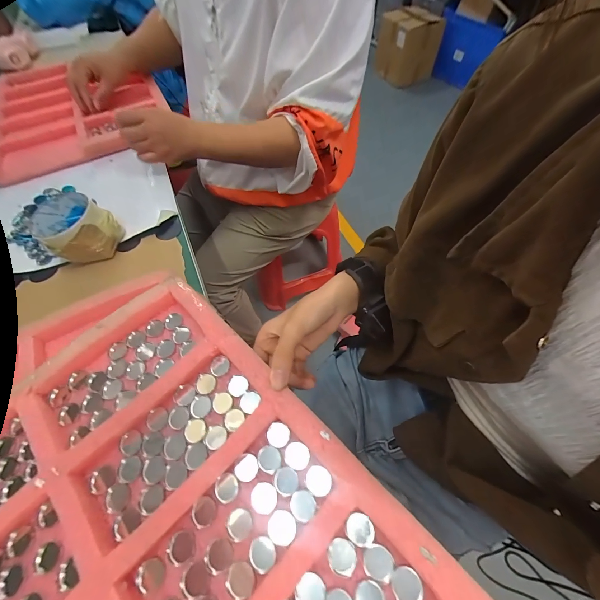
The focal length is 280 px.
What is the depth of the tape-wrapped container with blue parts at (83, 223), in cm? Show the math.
Edges: (37, 205), (114, 254)
Real span ≈ 12.7 cm
Span in pixels = √((114 - 37)² + (254 - 205)²) = 91 px
Distance from the camera = focal length × real span / span in pixels = 280 × 12.7 / 91 = 39.1 cm
